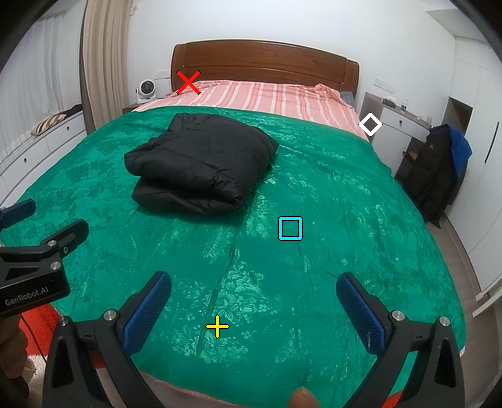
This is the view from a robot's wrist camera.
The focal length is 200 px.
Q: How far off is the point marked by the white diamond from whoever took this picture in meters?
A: 1.51 m
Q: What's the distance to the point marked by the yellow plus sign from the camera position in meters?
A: 0.24 m
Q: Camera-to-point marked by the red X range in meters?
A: 1.67 m
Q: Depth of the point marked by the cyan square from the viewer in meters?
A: 0.40 m
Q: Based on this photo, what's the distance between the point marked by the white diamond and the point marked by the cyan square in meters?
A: 1.78 m
